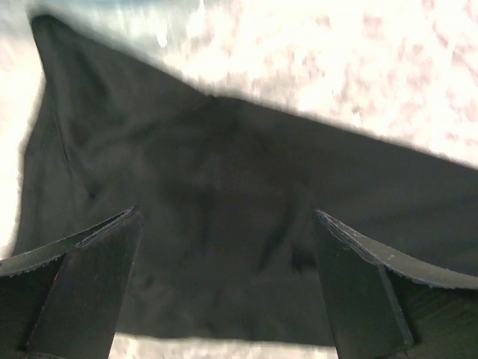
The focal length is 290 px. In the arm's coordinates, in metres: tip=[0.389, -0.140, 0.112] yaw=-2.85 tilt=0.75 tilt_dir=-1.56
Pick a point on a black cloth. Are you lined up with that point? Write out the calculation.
Black cloth: pixel (228, 176)
Where the gripper would land, going straight down: (202, 182)
Gap right in the image: about 0.021 m
Gap up in the image: about 0.005 m
Image right, in the arm's axes = (cos(yaw), sin(yaw)) = (cos(-2.85), sin(-2.85)) = (-0.958, -0.287)
Image up, in the arm's axes = (-sin(yaw), cos(yaw)) = (0.287, -0.958)
Move = gap right * image right + gap up * image up = 0.021 * (-0.958, -0.287) + 0.005 * (0.287, -0.958) = (-0.019, -0.011) m
Target = tip + move = (0.389, -0.140) + (-0.019, -0.011) = (0.370, -0.151) m
Distance to move = sqrt((-0.019)^2 + (-0.011)^2) = 0.022 m
Lined up (within 0.02 m)? 0.022 >= 0.02, so no
